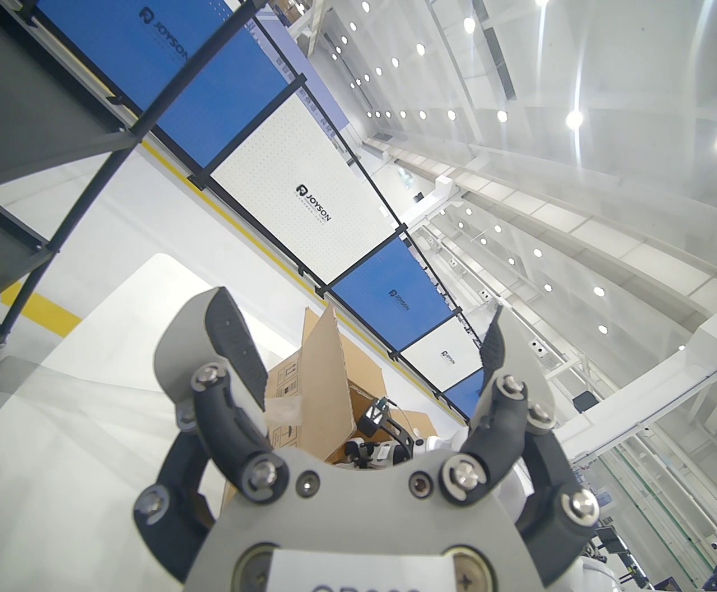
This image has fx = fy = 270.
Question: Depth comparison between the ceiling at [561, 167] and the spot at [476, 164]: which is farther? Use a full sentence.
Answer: Comparing the spot at [476, 164] and the ceiling at [561, 167], the more distant object is the spot at [476, 164].

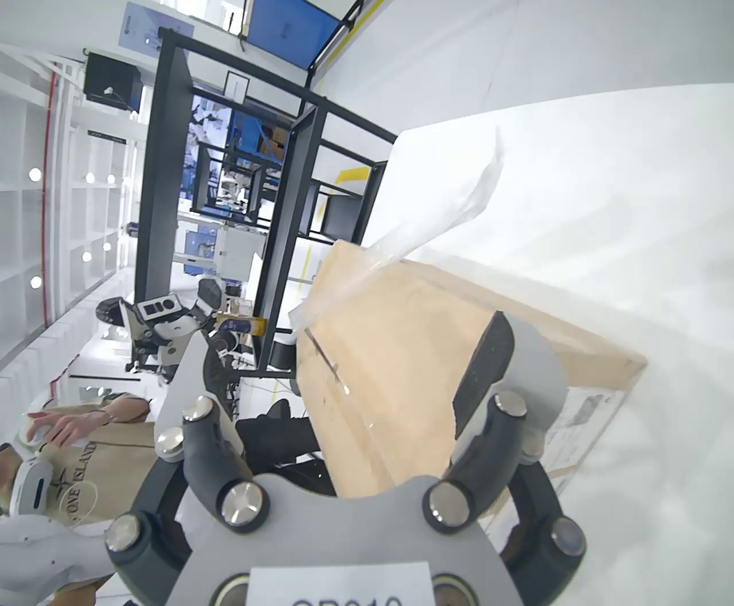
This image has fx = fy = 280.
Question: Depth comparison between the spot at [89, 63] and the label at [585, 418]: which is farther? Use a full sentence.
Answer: Comparing the label at [585, 418] and the spot at [89, 63], the more distant object is the spot at [89, 63].

